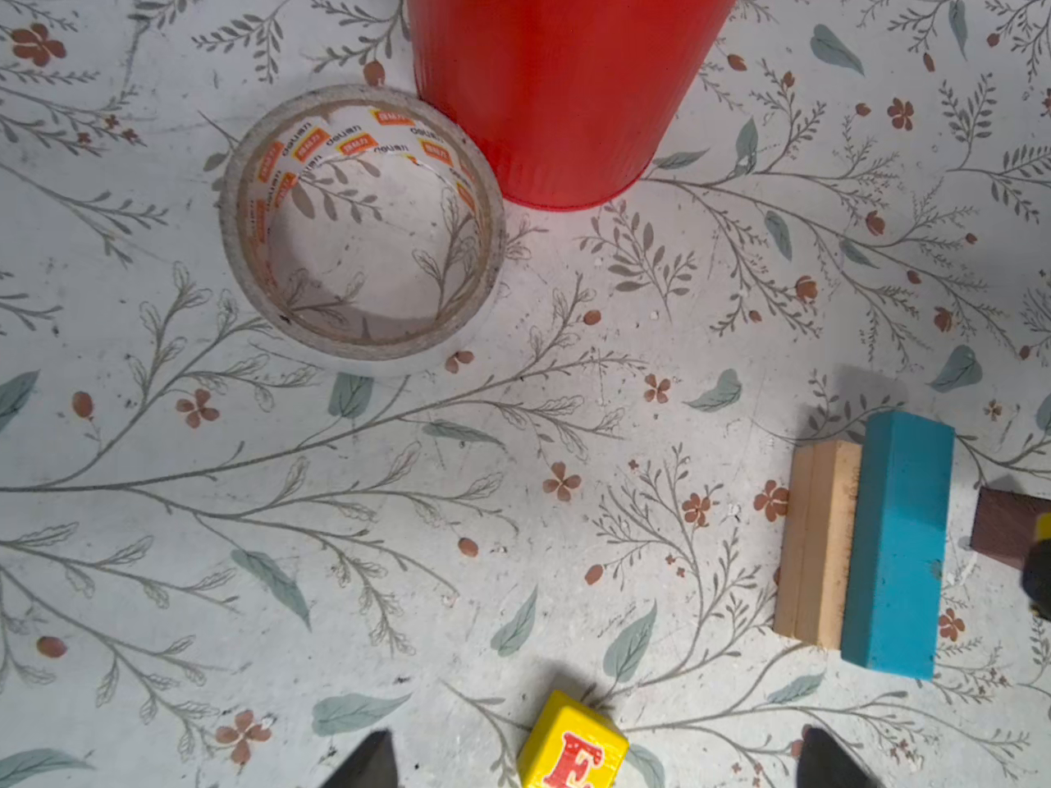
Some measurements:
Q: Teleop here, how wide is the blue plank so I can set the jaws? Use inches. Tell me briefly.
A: Maybe 1.3 inches.
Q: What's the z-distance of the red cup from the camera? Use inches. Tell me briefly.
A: Maybe 6.0 inches.
